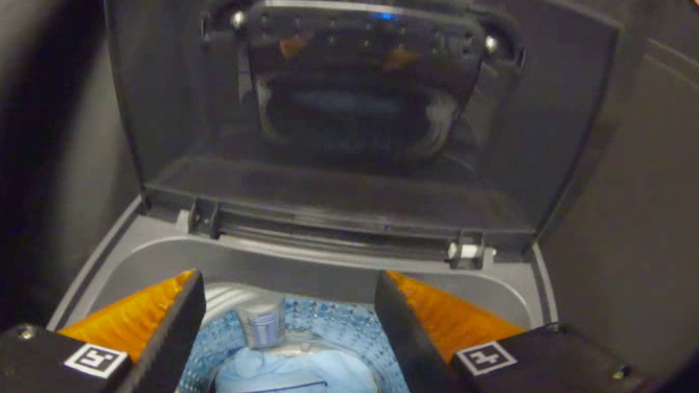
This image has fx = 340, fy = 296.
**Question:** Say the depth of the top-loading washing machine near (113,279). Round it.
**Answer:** Roughly 21 cm from the viewpoint.

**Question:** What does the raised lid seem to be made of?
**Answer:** It seems to be made of dark, see-through plastic.

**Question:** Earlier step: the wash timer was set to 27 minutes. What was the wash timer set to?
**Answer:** 27 minutes

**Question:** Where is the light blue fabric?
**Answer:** It is inside the drum of a top-loading washing machine.

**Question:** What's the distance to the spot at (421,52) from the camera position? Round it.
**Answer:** About 17 cm.

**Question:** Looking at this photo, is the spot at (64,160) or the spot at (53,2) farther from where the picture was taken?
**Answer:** The spot at (64,160) is further.

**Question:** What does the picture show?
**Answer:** A gripper with two orange-and-black fingers is over an open top-loading washing machine with light blue fabric inside.

